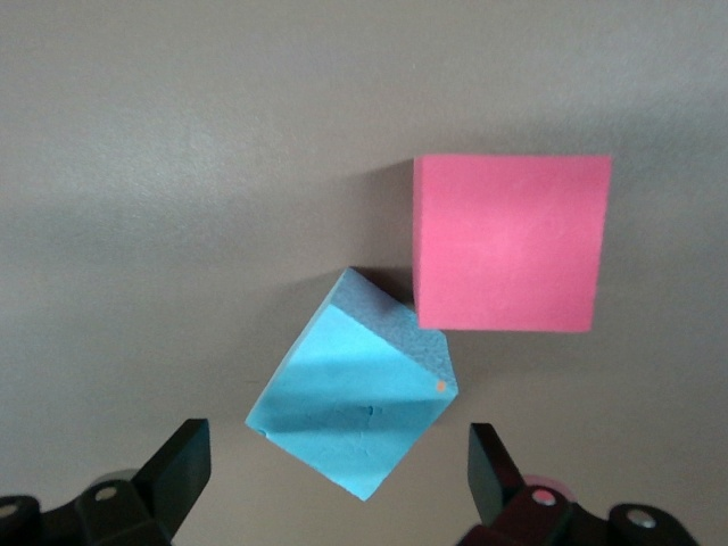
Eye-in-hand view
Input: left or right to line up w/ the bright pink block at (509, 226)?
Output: right
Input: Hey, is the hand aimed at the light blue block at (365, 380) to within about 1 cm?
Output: no
